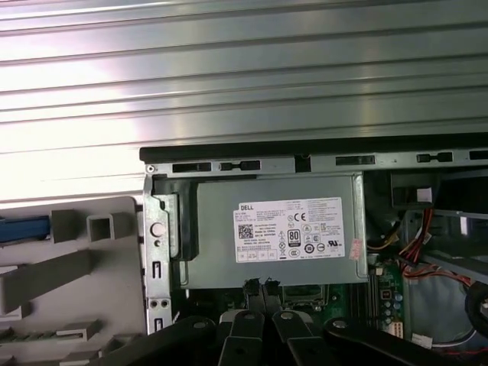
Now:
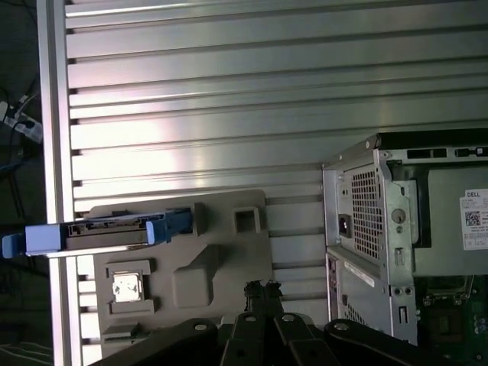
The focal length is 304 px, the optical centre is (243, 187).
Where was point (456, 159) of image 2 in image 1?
[220, 173]
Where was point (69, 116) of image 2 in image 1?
out of view
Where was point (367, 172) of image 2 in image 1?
hidden
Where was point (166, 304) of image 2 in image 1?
[39, 309]
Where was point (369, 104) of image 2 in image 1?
[239, 111]
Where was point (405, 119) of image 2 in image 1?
[276, 126]
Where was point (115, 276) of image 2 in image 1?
out of view
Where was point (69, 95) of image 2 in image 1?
out of view
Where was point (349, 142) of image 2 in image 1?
hidden
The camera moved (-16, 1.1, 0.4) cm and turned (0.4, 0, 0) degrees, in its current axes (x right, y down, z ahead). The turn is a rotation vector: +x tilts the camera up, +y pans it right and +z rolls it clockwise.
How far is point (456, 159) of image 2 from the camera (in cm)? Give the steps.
In image 1: (220, 173)
Lens distortion: small
Without the rotation = (220, 173) rotated by (-0.4, 0, 0) degrees = (220, 175)
Disparity in x = 220 − 456 = -236 px
Pixels from centre = 220 − 243 = -23 px
Depth = (focal length × move right − pixels from centre × move ahead) / disparity = (304 × (-16) − (-23) × 0.4) / (-236) = (-4864 − (-9.2)) / (-236) = -4854.8 / (-236) = 20.6 cm
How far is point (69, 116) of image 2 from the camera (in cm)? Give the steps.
In image 1: out of view, so can't triangulate
Depth ≈ 38.4 cm
